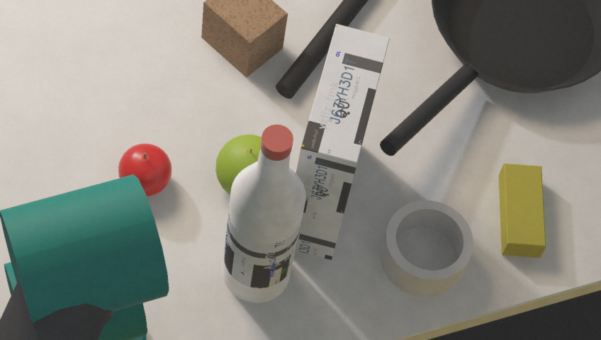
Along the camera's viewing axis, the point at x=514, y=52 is 182 centimeters out.
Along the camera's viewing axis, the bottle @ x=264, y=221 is 146 centimeters out.
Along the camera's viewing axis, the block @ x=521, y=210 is 168 centimeters out.
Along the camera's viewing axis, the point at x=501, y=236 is 169 centimeters out.
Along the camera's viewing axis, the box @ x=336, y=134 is 147 centimeters out.
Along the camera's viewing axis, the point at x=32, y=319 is 120 centimeters out.
